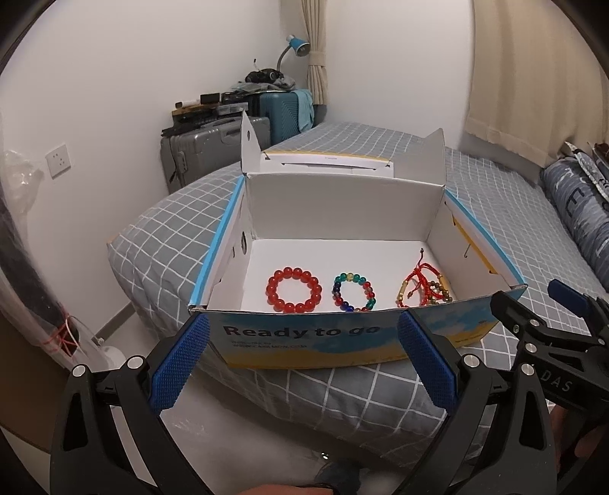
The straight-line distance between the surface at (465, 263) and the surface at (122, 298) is 118.3 centimetres.
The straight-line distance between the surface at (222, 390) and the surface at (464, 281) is 81.3 centimetres.
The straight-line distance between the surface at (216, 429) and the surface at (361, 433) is 62.4 centimetres.
